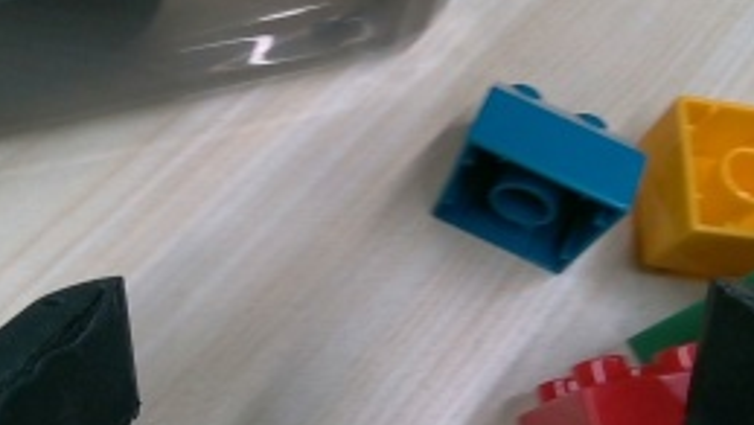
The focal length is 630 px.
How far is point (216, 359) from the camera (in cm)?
12.7
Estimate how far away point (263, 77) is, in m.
0.152
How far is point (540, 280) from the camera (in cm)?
14.0
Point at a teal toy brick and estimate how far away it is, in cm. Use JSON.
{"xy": [542, 187], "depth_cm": 12.1}
